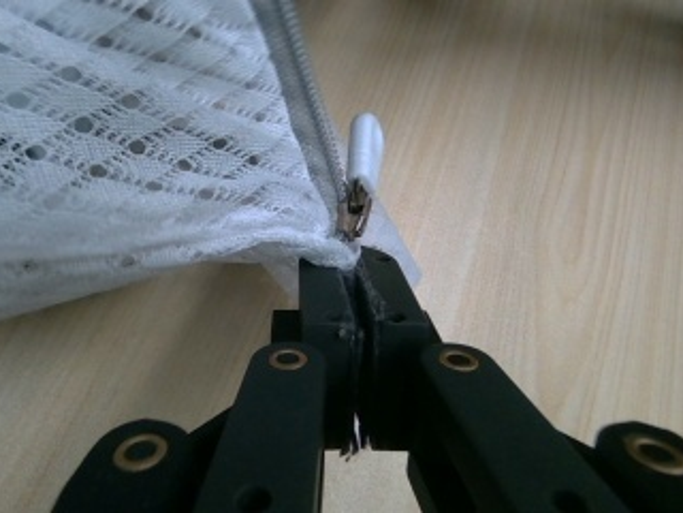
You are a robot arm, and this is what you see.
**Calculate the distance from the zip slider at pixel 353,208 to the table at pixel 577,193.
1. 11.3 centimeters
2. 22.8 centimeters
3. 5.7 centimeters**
1.

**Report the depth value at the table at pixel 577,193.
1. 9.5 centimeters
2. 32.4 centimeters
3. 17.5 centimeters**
3.

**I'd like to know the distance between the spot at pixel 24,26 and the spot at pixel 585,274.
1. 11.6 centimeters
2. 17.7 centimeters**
2.

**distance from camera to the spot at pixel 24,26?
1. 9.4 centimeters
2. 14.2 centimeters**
1.

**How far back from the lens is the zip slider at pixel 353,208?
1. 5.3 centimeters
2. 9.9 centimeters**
2.

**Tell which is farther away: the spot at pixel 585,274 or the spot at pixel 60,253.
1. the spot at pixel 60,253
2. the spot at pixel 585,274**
2.

